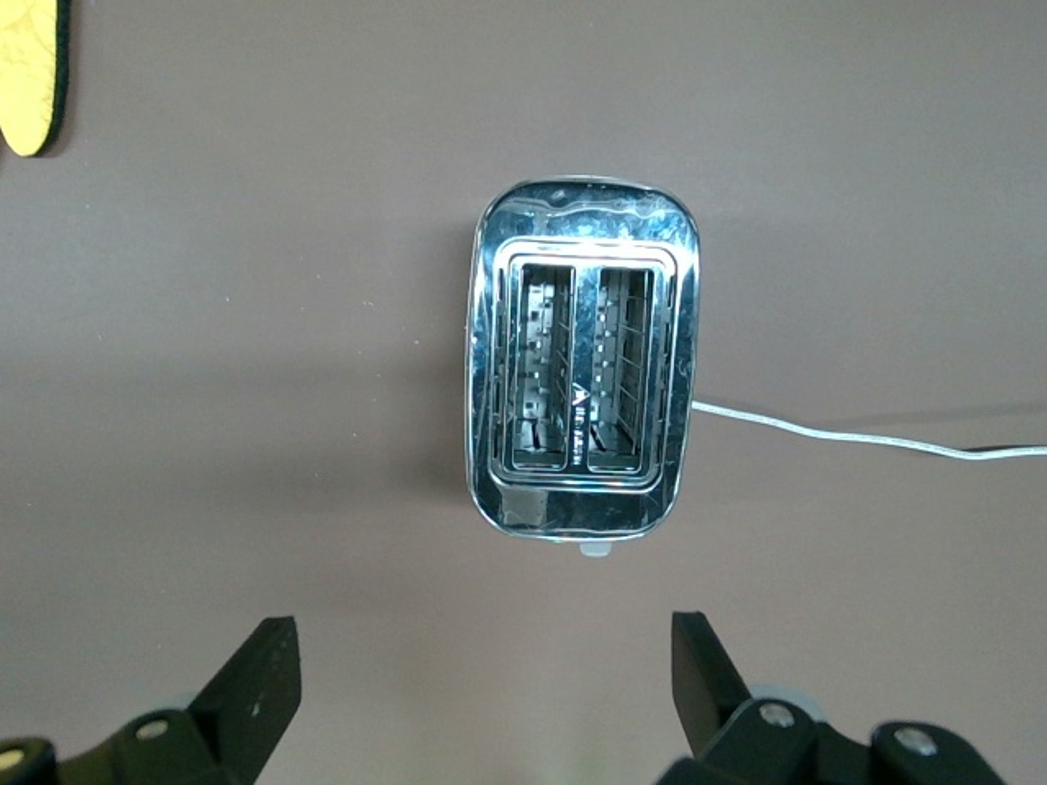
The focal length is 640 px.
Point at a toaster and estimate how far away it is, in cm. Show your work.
Pixel: (583, 380)
Endpoints: (571, 539), (589, 178)
Span in the image = √((589 − 571)² + (539 − 178)²) = 361 px
Real span ≈ 24.5 cm
Distance = focal length × real span ÷ span in the image = 640 × 24.5 ÷ 361 = 43.4 cm
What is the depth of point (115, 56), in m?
0.555
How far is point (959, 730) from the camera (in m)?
0.682
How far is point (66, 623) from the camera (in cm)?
64.3
